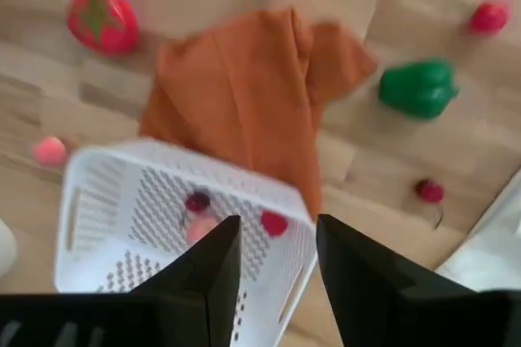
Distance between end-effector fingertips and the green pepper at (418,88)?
approx. 18.8 cm

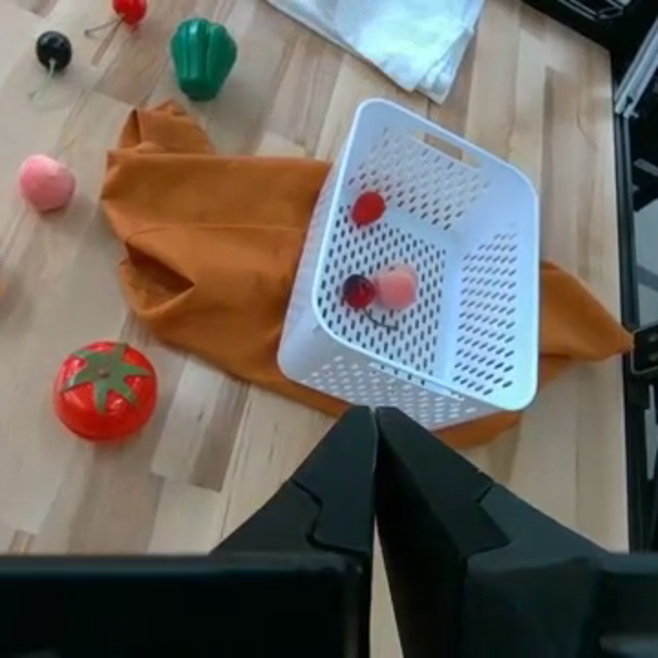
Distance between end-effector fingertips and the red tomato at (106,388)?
approx. 23.4 cm

